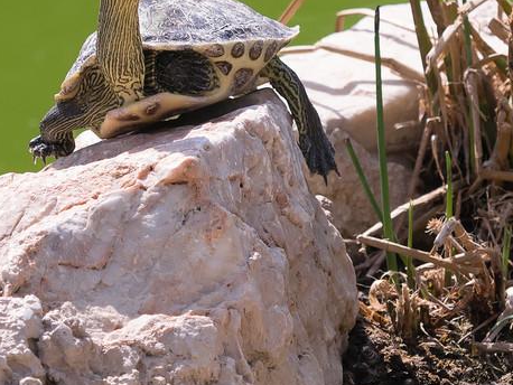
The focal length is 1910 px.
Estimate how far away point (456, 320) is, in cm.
130.5
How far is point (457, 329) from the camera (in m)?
1.295
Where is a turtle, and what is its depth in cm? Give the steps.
Pixel: (171, 60)
Edges: (80, 54), (295, 72)
Size in the image = sqrt((295 - 80)**2 + (72 - 54)**2) = 216 px
True size ~ 14.1 cm
Depth = focal length * true size / size in the image = 1910 * 14.1 / 216 = 124.7 cm
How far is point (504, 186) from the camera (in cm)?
140.9
